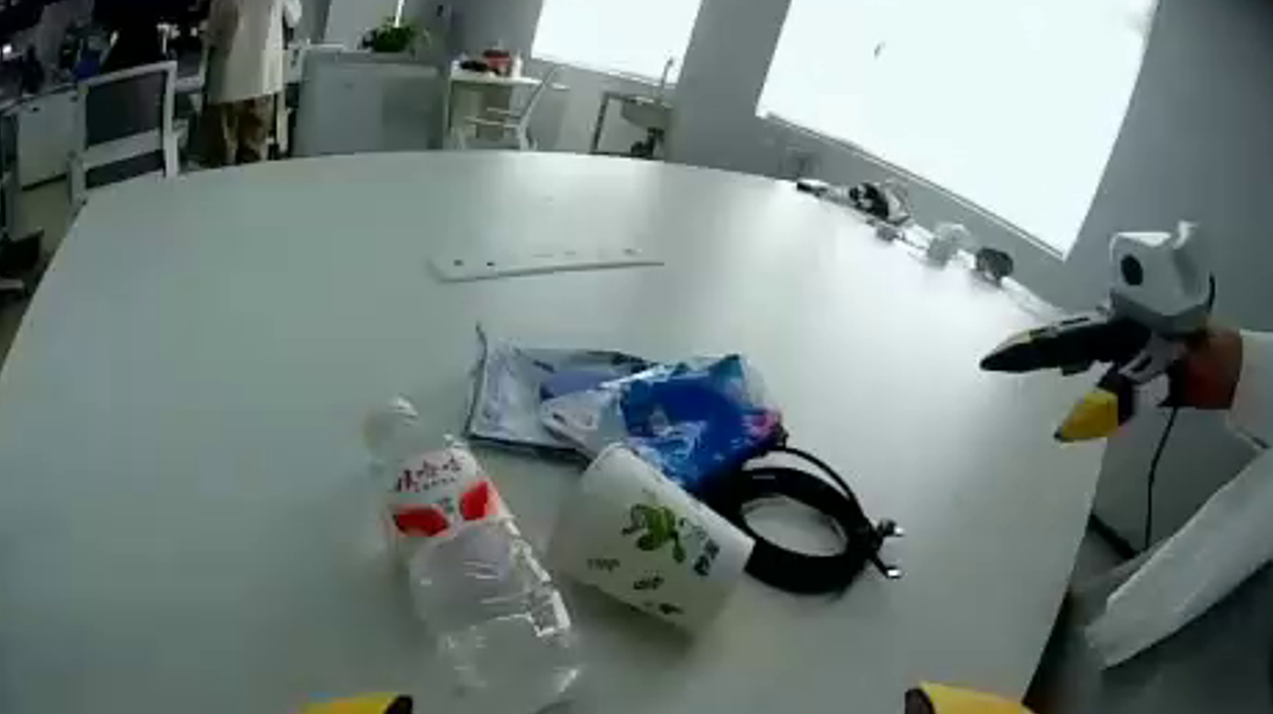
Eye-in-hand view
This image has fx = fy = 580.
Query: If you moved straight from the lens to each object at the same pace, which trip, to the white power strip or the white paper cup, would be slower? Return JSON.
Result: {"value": "the white power strip"}
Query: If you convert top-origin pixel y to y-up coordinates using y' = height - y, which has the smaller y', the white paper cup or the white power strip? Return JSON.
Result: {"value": "the white paper cup"}
